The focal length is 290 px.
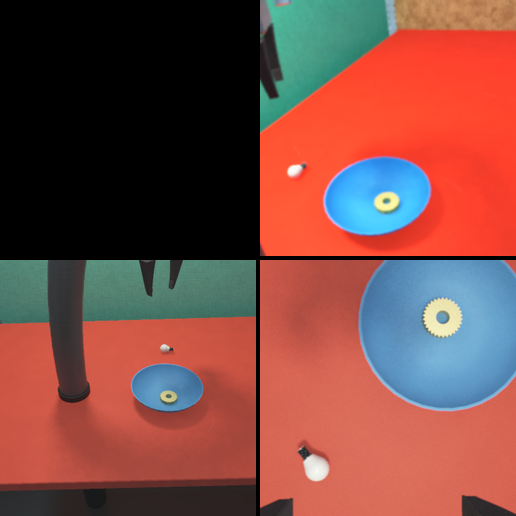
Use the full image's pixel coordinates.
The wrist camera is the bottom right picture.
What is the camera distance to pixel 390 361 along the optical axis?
13.59 inches

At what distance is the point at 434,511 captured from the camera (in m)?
0.360

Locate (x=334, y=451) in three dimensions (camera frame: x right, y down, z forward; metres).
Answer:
(-0.065, 0.077, 0.354)

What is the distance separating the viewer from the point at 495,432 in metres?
0.367

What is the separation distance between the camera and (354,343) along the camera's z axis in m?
0.358

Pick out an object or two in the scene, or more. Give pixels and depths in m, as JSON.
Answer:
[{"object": "bowl", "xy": [457, 356], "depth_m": 0.361}, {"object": "gear", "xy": [445, 309], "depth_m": 0.350}, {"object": "bulb", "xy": [314, 465], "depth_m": 0.328}]

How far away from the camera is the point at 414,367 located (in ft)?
1.169

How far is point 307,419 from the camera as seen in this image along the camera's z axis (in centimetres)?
35.3

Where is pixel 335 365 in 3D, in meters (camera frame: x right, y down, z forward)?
(-0.064, -0.028, 0.357)

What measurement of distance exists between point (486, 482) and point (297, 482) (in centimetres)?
23.2

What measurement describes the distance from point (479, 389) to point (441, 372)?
1.96 inches

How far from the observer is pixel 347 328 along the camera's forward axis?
0.358 m

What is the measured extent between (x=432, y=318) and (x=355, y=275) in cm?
10.8

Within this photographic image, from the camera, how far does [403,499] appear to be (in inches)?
14.10
